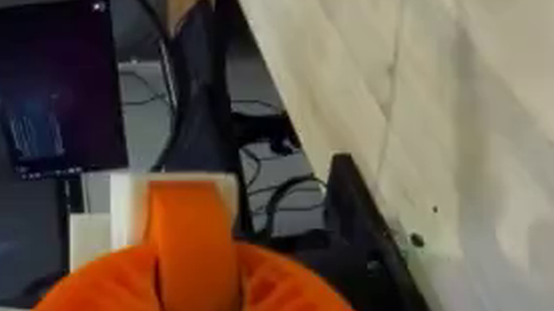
> How far from the camera would you say pixel (386, 201) is, in feet? Return JSON.
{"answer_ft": 1.5}
> What's the camera's distance to pixel (89, 91), in feet? Return JSON.
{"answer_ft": 6.8}
> From the camera's point of view, how much farther is pixel (420, 45) than pixel (205, 193), in feet? Return JSON.
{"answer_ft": 0.7}
> Does pixel (89, 45) lie beyond 5 feet of the camera? Return JSON.
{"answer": true}
> Depth of pixel (87, 91) from the viewer, in feet? Return JSON.
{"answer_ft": 6.8}
> Find the depth of pixel (31, 175). In feet, please. Return JSON.
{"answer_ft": 7.3}
> Find the real distance, not the image one, between pixel (386, 201) and pixel (205, 193). In feet, please. Return JSON.
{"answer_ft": 0.9}
